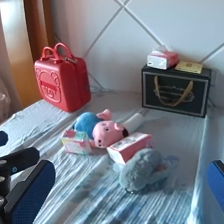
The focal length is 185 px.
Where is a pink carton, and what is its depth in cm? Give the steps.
Location: (130, 146)
Edges: (111, 158), (152, 136)
Size in pixels = √((152 − 111)² + (158 − 136)²) = 47 px
Real size ≈ 13.8 cm
Depth = focal length × real size ÷ size in pixels = 185 × 13.8 ÷ 47 = 54.3 cm
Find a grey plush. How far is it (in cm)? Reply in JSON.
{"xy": [142, 170], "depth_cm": 44.6}
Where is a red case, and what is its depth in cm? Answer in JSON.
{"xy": [63, 83], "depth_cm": 73.8}
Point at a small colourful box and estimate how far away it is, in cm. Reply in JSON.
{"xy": [77, 145], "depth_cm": 57.4}
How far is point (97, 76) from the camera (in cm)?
105.6
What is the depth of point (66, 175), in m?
0.505
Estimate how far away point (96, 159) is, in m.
0.565
